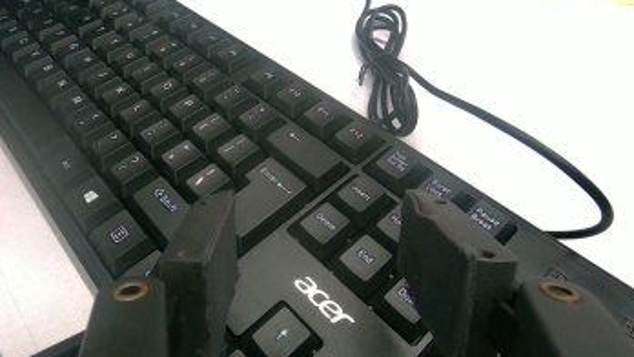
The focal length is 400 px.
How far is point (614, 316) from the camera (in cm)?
12.0
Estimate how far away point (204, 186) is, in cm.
15.4
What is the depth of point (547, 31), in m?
0.254
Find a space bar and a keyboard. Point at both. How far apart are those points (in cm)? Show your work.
Space bar: at (30, 119), depth ≈ 18.8 cm
Keyboard: at (148, 115), depth ≈ 18.1 cm
Difference across the image ≈ 5.9 cm
Depth difference = 18.8 − 18.1 = 0.7 cm
Distance = √(difference across the image² + depth difference²) = √(5.9² + 0.7²) = 5.9 cm
